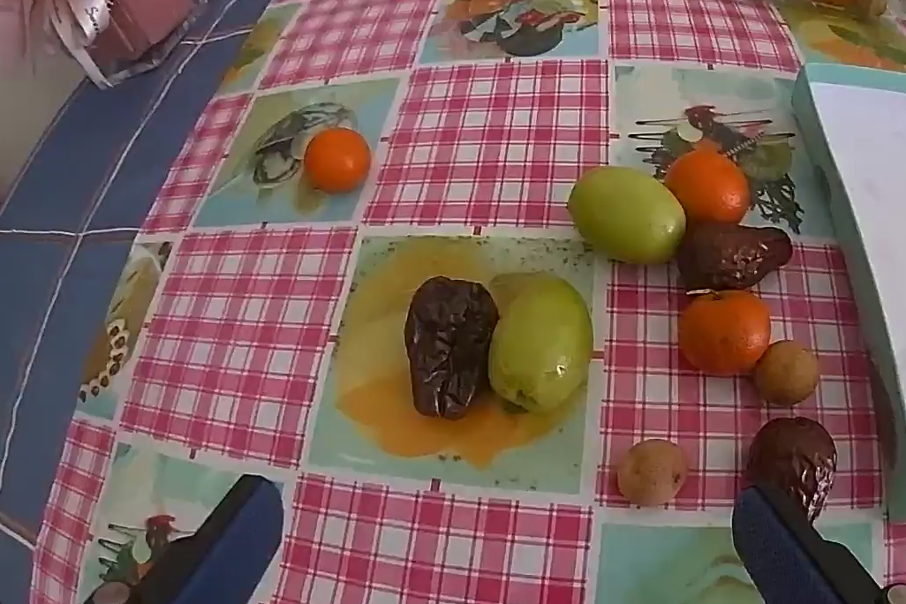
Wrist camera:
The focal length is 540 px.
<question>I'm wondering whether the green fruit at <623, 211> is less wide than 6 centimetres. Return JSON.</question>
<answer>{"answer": true}</answer>
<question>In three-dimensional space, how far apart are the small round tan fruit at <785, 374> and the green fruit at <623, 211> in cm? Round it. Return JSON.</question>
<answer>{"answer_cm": 9}</answer>
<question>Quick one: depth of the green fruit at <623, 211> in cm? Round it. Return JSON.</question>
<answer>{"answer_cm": 20}</answer>
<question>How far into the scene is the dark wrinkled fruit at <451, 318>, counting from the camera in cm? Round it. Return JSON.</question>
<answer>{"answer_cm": 20}</answer>
